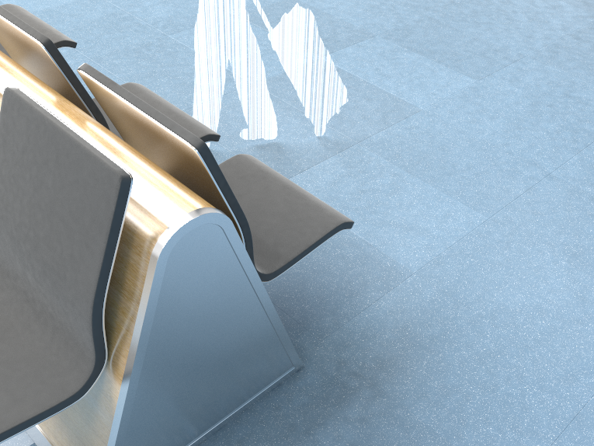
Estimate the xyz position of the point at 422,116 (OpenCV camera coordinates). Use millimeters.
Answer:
(624, -533, 3419)

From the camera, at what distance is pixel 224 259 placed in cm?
162

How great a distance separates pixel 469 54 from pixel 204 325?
114 inches

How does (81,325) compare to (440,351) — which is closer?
(81,325)

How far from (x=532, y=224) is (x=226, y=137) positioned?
55.4 inches

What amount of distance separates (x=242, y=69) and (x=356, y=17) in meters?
1.68

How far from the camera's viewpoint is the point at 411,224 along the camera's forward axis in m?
2.74

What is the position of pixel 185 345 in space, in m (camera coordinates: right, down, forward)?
(-0.27, 0.30, 1.68)

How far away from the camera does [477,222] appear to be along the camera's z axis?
9.08 feet

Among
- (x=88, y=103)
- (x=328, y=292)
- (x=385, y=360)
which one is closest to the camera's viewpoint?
(x=88, y=103)

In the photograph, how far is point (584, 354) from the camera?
2.23 metres

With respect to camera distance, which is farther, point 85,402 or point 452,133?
point 452,133

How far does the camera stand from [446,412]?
2040 mm

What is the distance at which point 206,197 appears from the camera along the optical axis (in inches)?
68.9

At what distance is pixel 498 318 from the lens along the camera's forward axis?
235cm

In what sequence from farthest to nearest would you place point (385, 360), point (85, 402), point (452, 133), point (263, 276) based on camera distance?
1. point (452, 133)
2. point (385, 360)
3. point (263, 276)
4. point (85, 402)

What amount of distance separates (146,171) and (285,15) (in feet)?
4.76

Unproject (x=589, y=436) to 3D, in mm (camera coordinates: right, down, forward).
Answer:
(869, 633, 1988)

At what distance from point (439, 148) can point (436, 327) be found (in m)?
1.15

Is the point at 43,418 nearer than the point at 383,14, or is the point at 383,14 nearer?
the point at 43,418

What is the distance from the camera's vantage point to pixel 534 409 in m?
2.06

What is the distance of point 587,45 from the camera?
418 centimetres

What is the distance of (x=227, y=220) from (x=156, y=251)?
0.18 metres
